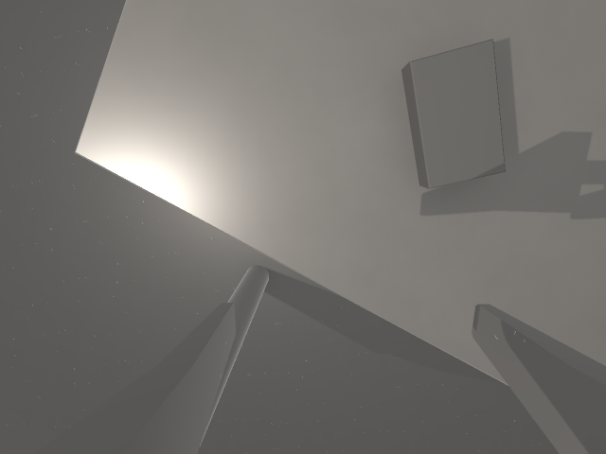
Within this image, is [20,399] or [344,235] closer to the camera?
[344,235]

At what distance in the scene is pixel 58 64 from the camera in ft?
3.459

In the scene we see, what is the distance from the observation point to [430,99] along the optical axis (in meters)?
0.198

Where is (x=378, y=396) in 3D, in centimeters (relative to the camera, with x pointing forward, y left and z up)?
(130.1, -31.6, -71.3)

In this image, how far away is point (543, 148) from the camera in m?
0.222

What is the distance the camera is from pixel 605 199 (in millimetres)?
228

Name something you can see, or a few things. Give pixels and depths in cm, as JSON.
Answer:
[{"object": "box", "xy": [454, 114], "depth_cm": 19.9}]

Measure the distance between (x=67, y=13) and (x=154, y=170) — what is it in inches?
47.37

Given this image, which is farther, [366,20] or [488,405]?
[488,405]

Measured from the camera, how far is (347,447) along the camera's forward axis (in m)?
1.376

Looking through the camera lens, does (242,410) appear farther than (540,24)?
Yes

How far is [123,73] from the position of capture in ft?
0.745

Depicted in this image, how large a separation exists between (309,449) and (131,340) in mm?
921

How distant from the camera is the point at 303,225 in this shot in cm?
24.7

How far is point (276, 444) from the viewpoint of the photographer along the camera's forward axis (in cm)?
139.5

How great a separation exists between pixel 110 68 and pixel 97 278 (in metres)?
1.270

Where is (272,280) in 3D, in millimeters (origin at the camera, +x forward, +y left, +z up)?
(1201, 119, -207)

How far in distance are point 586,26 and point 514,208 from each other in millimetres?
124
